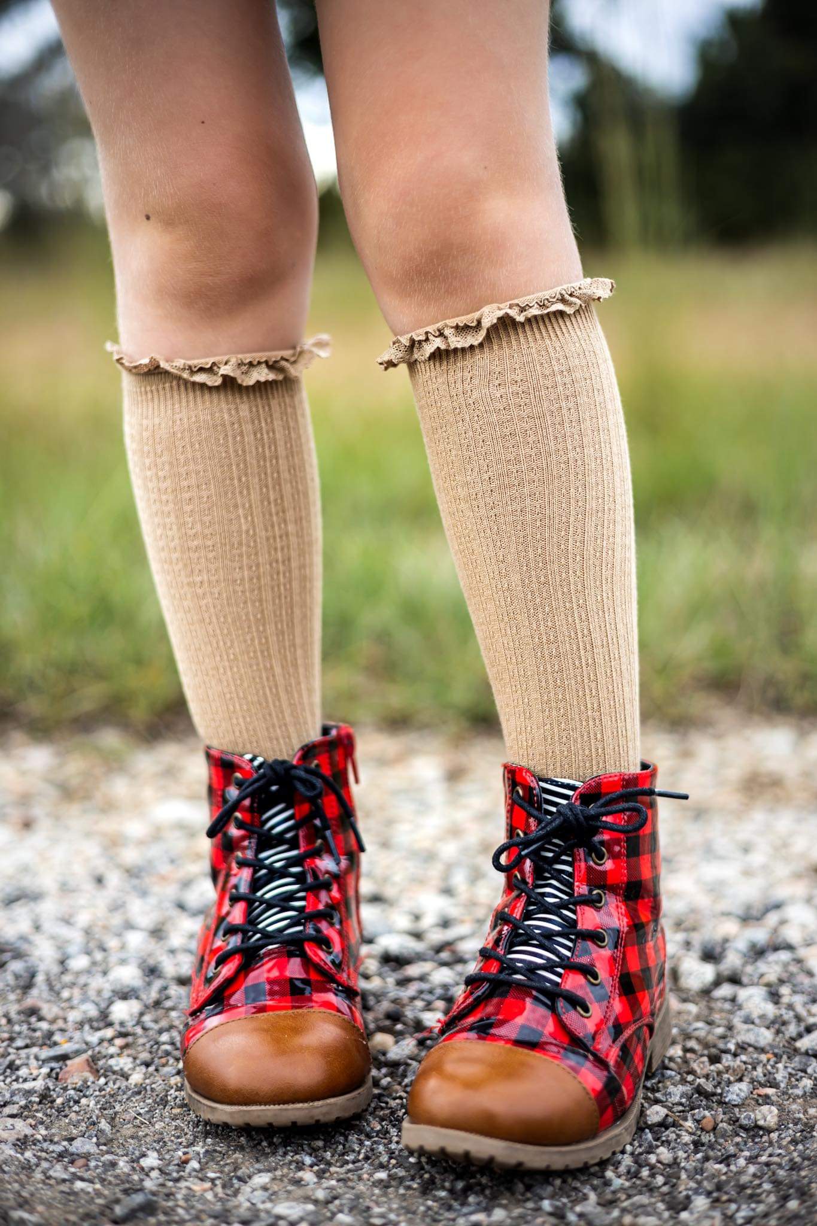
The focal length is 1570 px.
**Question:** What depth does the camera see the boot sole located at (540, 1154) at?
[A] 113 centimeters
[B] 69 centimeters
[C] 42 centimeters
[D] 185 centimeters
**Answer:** B

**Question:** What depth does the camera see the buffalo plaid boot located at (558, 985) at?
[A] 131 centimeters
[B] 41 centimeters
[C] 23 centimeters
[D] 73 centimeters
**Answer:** D

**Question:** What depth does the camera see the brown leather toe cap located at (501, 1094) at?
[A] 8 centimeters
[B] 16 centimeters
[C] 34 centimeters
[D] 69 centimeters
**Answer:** D

